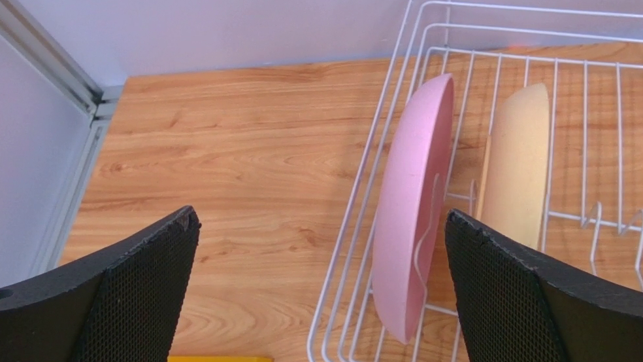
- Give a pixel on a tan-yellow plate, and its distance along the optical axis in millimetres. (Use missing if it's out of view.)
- x=517, y=166, 225mm
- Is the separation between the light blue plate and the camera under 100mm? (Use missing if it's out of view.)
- missing
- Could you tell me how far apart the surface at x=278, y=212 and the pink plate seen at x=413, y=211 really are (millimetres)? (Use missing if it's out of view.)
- 253mm
